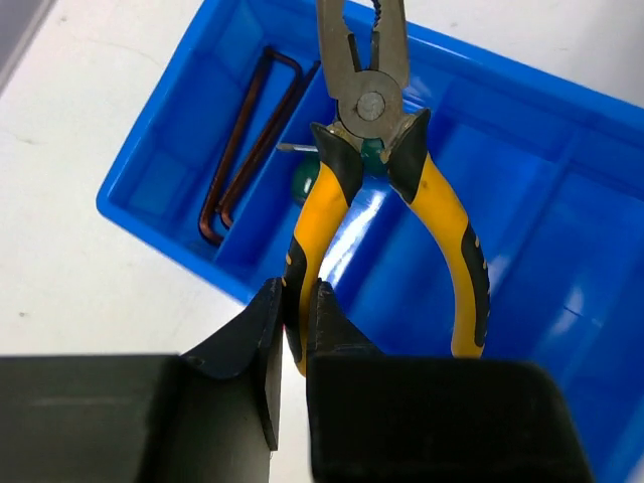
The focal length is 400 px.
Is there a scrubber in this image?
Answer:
no
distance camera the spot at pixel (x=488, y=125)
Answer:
About 0.281 meters.
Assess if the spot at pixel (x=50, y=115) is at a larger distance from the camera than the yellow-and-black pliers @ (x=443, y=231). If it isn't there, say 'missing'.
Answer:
yes
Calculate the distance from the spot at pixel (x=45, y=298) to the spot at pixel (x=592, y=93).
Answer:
My estimate is 0.454 meters.
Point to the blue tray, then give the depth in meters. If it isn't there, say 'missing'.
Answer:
(x=564, y=201), 0.279 meters
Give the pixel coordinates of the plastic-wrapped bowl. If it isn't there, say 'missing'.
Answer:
missing
